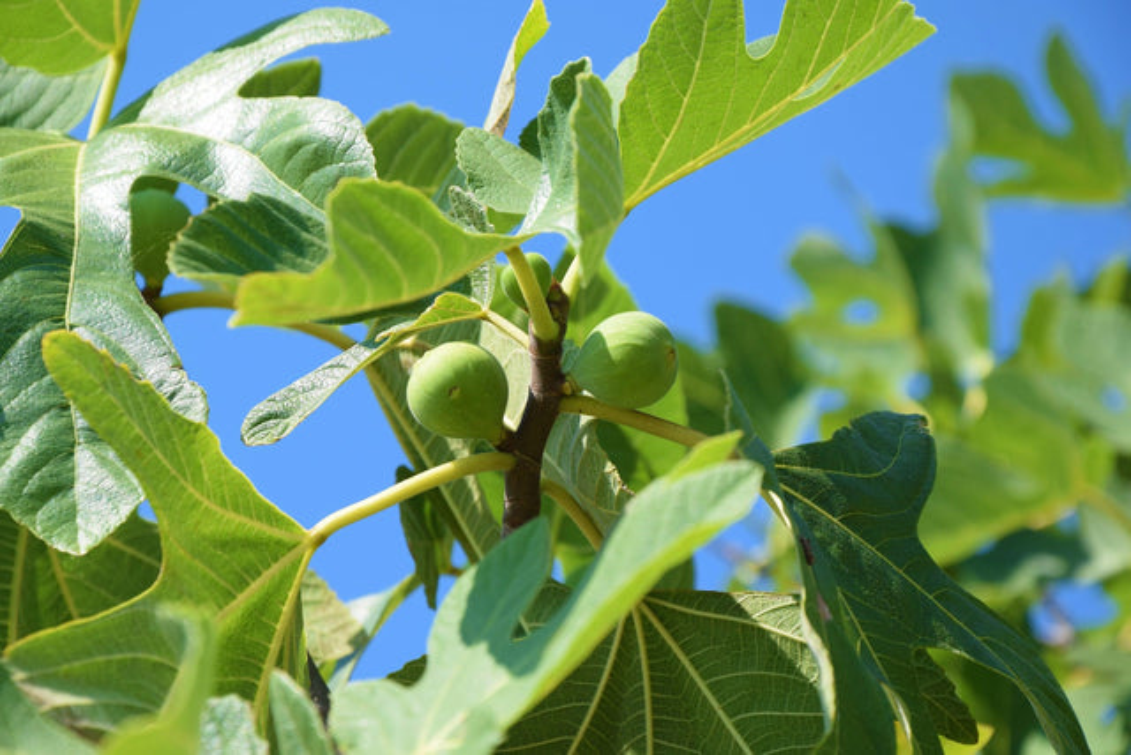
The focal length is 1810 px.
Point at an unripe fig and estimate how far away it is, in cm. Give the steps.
Pixel: (628, 361)
Edge pixels: (575, 379), (674, 343)
Apparent size = √((674 - 575)² + (379 - 343)²) = 105 px
True size ≈ 3.2 cm
Depth = focal length · true size / apparent size = 1810 · 3.2 / 105 = 55.2 cm
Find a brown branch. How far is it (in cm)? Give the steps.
Pixel: (536, 421)
Edge pixels: (513, 531), (561, 287)
Apparent size = √((561 - 513)² + (531 - 287)²) = 249 px
True size ≈ 7.9 cm
Depth = focal length · true size / apparent size = 1810 · 7.9 / 249 = 57.4 cm
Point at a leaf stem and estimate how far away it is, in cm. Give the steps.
Pixel: (230, 305)
Edge pixels: (154, 299), (356, 342)
Apparent size = √((356 - 154)² + (342 - 299)²) = 207 px
True size ≈ 7.7 cm
Depth = focal length · true size / apparent size = 1810 · 7.7 / 207 = 67.3 cm
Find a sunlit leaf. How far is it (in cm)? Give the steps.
Pixel: (370, 259)
Edge pixels: (239, 305), (518, 237)
Apparent size = √((518 - 239)² + (305 - 237)²) = 287 px
True size ≈ 7.5 cm
Depth = focal length · true size / apparent size = 1810 · 7.5 / 287 = 47.3 cm
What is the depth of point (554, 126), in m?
0.54
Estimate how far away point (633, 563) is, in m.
0.41
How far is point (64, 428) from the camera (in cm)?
54.3
